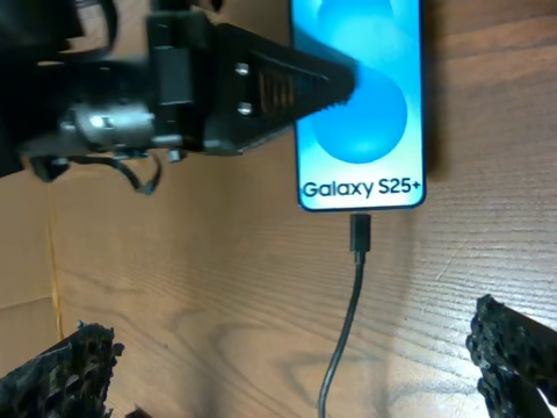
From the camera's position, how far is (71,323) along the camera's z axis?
0.789 meters

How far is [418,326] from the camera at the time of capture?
257 mm

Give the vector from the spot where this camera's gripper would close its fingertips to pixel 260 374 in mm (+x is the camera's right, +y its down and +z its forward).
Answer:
(-17, 131, 282)

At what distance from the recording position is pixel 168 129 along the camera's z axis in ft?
0.606

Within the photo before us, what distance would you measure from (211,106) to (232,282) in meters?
0.236

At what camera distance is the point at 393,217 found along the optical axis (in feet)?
0.859

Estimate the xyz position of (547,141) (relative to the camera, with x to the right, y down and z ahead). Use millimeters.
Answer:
(142, -36, 198)

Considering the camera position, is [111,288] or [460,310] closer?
[460,310]

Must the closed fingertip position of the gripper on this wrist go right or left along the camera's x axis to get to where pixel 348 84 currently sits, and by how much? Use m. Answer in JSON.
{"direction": "right", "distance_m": 0.040}

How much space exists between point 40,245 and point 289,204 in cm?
72.9

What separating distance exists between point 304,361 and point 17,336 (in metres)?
0.744

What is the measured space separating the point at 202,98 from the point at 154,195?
1.067 feet

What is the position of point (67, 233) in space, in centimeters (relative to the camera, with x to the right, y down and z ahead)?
(-42.0, 5.0, 74.5)

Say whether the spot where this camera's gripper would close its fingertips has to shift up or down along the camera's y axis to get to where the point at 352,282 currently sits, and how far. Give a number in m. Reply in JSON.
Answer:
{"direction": "down", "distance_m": 0.022}

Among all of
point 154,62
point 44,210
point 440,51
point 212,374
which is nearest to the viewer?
point 154,62

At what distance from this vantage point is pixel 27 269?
2.625 feet

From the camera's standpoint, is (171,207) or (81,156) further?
(171,207)

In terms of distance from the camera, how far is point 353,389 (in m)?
0.300

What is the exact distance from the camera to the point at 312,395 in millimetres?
330

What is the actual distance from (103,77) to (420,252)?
222 millimetres

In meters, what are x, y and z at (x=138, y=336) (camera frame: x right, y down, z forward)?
(-0.210, 0.191, 0.564)

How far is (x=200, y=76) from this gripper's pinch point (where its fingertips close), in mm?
142

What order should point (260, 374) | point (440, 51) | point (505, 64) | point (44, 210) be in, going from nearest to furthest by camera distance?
1. point (505, 64)
2. point (440, 51)
3. point (260, 374)
4. point (44, 210)

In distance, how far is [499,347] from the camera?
79 millimetres

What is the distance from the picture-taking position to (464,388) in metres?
0.239

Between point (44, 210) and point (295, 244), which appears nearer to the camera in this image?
point (295, 244)

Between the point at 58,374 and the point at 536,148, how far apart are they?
0.759 feet
